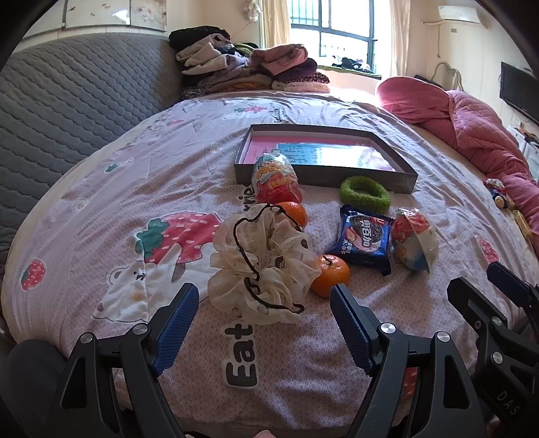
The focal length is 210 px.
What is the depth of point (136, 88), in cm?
68.2
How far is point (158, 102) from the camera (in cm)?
87.9
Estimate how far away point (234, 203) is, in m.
0.27
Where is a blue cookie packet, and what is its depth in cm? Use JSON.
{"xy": [363, 241], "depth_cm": 18.9}
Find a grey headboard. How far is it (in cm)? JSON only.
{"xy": [115, 92], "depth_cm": 54.6}
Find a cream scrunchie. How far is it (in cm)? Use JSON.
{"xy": [261, 295], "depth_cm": 14.0}
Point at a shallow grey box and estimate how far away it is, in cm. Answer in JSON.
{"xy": [399, 181], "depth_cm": 28.1}
